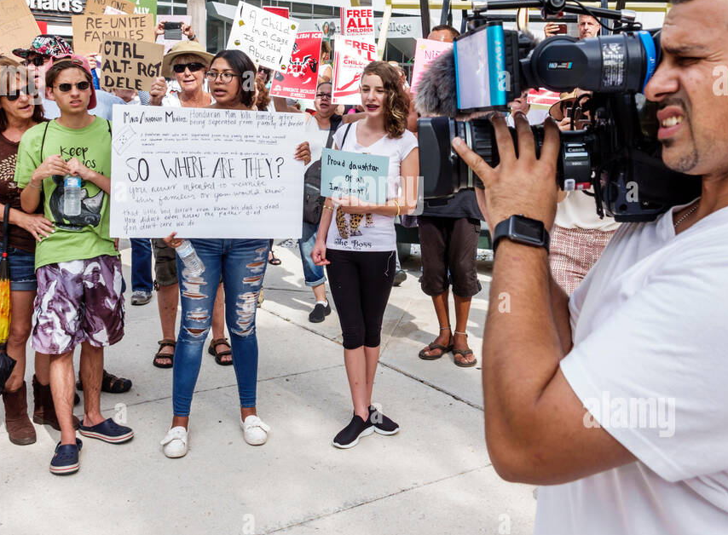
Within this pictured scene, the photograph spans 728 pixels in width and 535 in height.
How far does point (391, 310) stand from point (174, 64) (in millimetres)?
2862

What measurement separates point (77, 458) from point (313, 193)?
326 cm

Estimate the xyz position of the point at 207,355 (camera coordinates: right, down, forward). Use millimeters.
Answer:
(-1104, 620, 5550)

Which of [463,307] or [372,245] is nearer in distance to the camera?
[372,245]

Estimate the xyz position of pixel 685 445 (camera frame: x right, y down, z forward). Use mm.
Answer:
(425, 235, 1032)

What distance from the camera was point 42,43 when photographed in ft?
15.8

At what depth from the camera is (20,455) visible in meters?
4.01

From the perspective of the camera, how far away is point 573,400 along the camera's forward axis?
3.43 feet

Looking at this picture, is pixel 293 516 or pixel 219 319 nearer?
pixel 293 516

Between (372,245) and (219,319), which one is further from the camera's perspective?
(219,319)

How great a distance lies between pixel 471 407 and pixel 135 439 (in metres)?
1.96

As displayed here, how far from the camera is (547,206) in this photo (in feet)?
4.09

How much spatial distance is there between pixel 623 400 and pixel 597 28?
3.57 metres

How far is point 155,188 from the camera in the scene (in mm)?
4041

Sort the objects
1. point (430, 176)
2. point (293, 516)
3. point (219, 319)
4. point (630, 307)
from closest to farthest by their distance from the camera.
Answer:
point (630, 307), point (430, 176), point (293, 516), point (219, 319)

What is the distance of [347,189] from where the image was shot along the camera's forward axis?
4.35 metres

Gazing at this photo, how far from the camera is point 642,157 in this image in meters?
1.28

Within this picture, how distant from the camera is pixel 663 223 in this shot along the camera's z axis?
1.34 metres

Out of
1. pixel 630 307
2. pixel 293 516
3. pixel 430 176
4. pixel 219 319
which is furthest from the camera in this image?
pixel 219 319

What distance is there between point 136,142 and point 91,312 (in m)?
0.89

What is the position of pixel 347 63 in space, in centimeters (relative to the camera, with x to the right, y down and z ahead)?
(-14, -178, 672)

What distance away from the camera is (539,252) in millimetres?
1209

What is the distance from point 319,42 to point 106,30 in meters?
2.02
